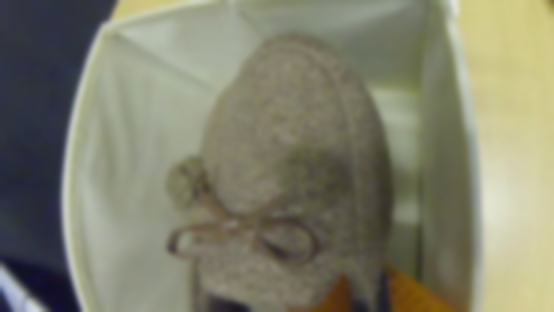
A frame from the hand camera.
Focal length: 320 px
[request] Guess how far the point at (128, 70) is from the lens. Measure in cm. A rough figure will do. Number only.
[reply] 19
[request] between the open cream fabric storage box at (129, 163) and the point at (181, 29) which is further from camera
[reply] open cream fabric storage box at (129, 163)
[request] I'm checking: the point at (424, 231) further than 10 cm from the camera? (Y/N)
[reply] Y
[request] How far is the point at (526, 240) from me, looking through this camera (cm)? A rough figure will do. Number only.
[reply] 20
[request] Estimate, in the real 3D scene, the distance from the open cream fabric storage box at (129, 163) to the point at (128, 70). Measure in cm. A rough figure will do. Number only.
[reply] 7
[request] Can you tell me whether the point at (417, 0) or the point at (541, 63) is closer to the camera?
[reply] point at (417, 0)
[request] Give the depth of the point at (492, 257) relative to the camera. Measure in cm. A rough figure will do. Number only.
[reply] 21
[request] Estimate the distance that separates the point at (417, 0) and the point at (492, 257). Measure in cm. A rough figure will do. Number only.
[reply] 23
